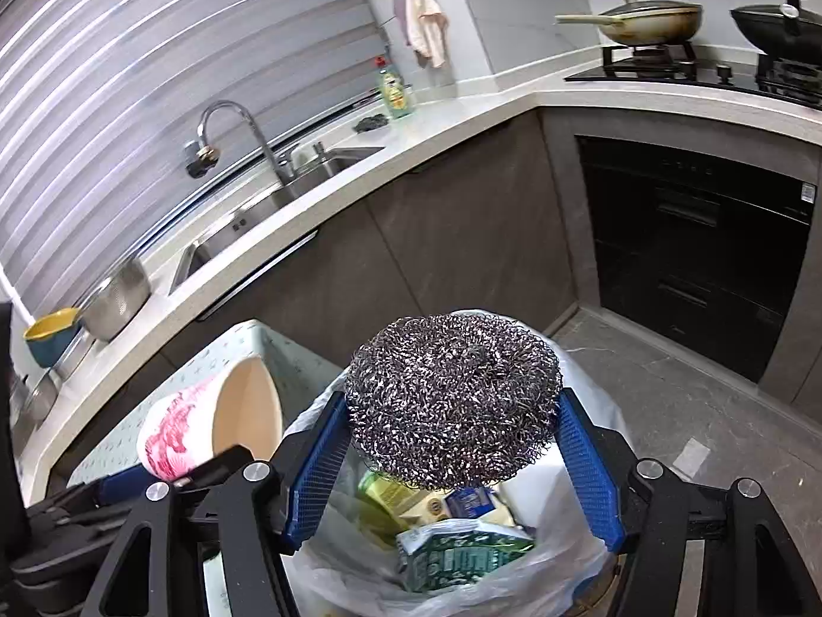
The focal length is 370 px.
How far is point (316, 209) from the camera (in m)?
0.622
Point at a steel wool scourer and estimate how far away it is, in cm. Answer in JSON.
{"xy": [454, 400], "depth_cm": 10.5}
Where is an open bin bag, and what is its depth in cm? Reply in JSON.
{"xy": [576, 578], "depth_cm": 19.8}
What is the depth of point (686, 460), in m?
0.762
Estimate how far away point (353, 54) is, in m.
1.053
